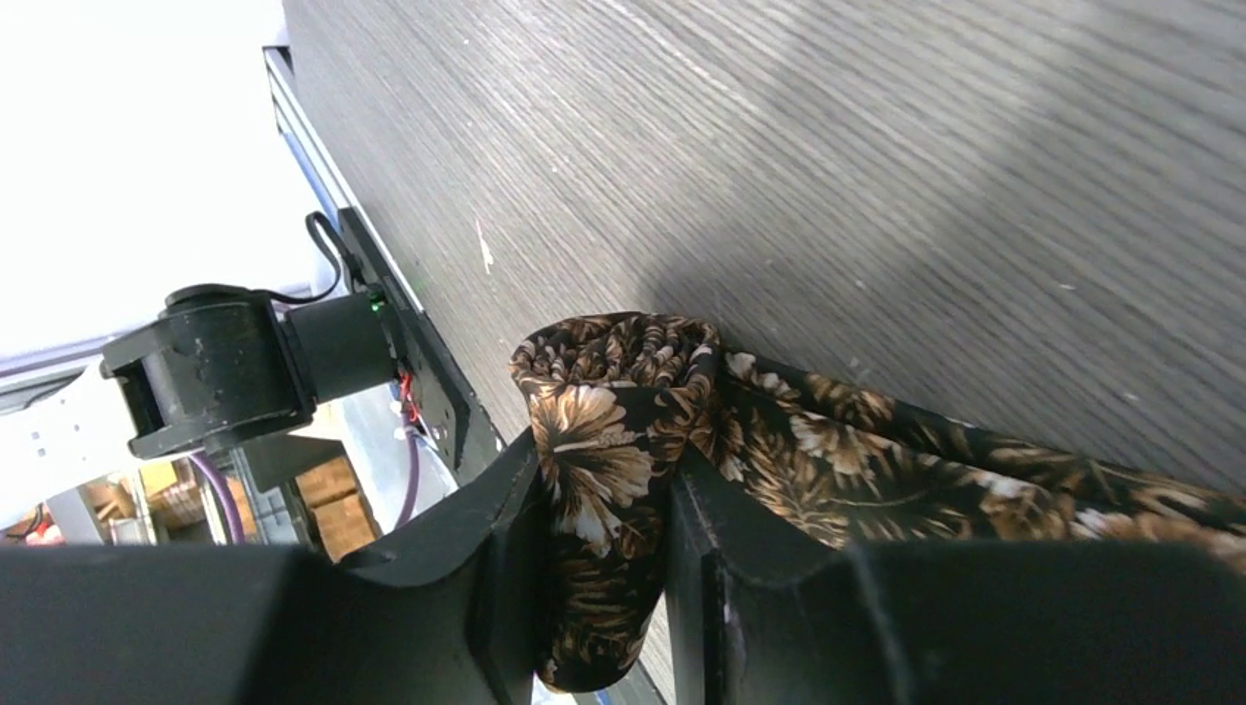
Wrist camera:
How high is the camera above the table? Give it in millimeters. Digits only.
104
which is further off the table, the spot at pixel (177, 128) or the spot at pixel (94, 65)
spot at pixel (94, 65)
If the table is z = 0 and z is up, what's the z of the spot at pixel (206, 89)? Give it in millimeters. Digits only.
52
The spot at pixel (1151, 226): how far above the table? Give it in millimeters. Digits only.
0
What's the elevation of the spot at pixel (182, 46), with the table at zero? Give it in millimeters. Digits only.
61
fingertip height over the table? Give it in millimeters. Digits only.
37
